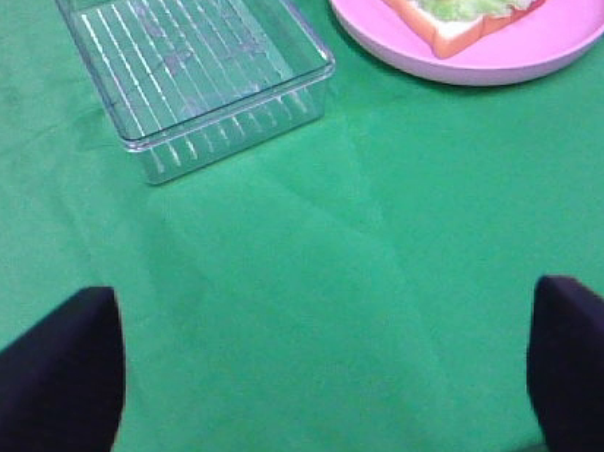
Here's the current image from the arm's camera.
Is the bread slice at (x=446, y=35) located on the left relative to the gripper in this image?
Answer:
No
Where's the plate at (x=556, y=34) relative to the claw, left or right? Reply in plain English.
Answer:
The answer is right.
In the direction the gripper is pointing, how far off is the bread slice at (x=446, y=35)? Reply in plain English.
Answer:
Still 37 cm.
